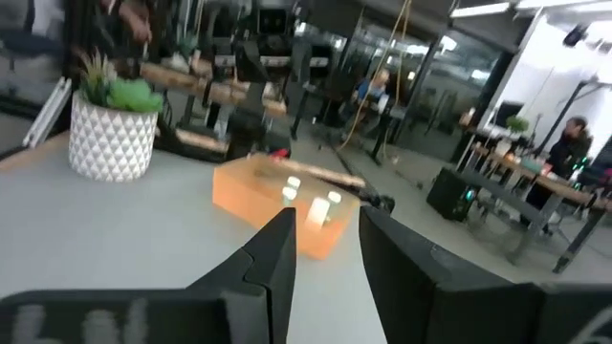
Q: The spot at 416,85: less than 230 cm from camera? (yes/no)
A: No.
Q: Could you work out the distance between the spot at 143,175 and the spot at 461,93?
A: About 505.4 cm.
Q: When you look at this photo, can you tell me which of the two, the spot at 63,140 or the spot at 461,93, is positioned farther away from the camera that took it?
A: The spot at 461,93.
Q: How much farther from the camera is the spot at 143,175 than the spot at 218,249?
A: About 12.2 cm.
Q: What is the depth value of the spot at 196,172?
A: About 68.7 cm.
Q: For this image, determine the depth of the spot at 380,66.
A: About 456.8 cm.
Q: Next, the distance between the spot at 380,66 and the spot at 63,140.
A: About 449.7 cm.
